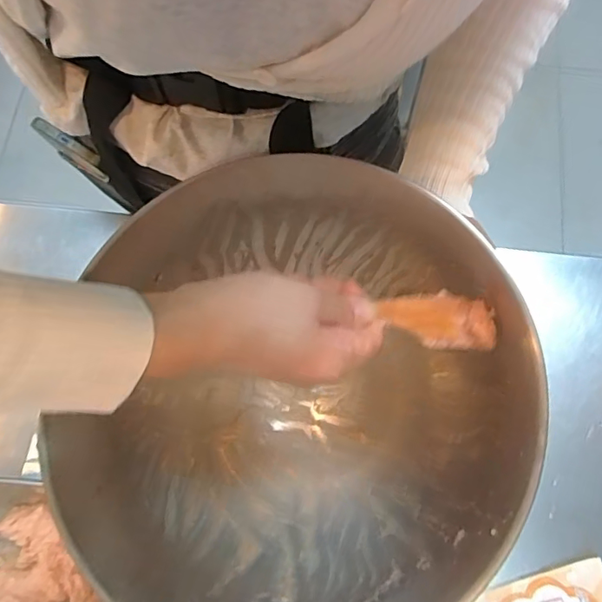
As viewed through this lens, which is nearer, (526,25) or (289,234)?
(526,25)

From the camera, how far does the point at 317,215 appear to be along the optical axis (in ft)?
1.255

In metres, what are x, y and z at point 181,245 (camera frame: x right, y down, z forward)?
(-0.084, -0.042, 0.361)

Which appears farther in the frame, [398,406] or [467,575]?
[398,406]

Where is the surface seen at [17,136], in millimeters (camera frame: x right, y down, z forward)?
(-799, -477, 1444)

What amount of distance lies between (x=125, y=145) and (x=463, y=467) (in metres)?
0.329

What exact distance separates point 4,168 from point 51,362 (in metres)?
1.505

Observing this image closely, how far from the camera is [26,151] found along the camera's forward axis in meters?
1.444

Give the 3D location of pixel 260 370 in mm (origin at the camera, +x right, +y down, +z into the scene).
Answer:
(-17, 31, 232)

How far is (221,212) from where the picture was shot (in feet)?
1.192

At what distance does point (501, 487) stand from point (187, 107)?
0.306 metres

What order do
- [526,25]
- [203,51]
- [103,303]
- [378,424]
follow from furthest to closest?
1. [378,424]
2. [526,25]
3. [203,51]
4. [103,303]

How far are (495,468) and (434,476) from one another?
0.317ft

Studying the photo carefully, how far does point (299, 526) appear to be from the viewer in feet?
1.335

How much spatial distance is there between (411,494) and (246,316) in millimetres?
242

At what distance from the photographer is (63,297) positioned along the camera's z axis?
0.190 meters

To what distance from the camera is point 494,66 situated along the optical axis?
1.017 feet

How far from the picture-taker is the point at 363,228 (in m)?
0.383

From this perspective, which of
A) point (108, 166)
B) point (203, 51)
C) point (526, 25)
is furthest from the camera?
point (108, 166)

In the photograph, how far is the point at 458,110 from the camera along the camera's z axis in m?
0.317

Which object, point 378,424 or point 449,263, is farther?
point 378,424

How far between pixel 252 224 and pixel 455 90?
0.178 metres

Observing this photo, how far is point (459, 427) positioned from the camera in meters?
0.373
